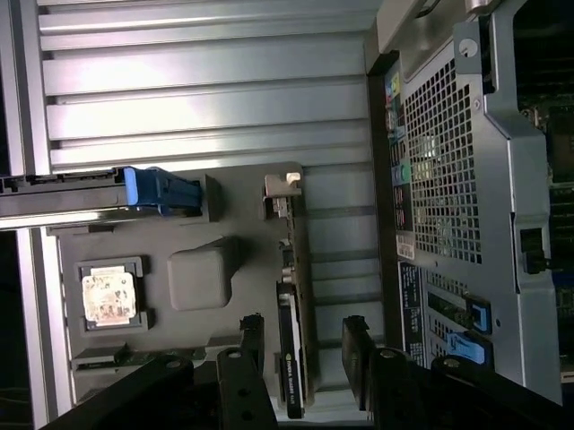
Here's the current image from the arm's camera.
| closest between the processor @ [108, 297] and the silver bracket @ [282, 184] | silver bracket |
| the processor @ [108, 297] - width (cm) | 4.3 |
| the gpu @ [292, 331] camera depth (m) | 0.239 |
